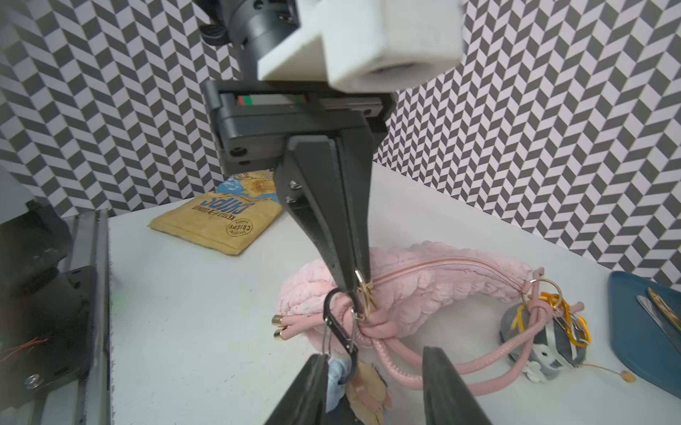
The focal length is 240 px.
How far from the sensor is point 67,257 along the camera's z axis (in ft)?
1.350

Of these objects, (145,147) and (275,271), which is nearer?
(275,271)

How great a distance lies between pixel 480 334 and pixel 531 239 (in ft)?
0.977

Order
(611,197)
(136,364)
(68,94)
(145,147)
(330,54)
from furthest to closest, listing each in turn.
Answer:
(145,147), (68,94), (611,197), (136,364), (330,54)

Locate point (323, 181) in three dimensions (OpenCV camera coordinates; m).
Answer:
(-0.008, -0.013, 0.114)

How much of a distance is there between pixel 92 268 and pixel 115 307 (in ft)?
0.330

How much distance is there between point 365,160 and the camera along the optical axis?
0.123 meters

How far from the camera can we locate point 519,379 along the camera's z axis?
0.256 meters

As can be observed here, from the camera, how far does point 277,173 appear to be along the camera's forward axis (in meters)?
0.143

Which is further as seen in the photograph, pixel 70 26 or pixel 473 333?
pixel 70 26

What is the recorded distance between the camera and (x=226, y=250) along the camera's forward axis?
41.8 cm

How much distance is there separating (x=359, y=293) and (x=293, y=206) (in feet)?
0.201

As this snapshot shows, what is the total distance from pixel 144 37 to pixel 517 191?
2.600 feet

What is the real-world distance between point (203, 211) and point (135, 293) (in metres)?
0.181

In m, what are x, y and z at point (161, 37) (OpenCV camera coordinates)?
(-0.339, -0.309, 0.479)

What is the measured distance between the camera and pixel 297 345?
0.289 metres

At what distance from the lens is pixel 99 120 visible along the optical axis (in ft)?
1.576

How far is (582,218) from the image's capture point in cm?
43.3

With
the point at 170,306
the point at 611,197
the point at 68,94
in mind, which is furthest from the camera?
the point at 68,94

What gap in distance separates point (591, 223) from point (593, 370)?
27.9cm

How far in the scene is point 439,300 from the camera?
19.8 centimetres

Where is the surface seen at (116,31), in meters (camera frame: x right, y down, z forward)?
(-0.392, -0.295, 0.447)

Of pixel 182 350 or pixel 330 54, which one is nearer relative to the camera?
pixel 330 54
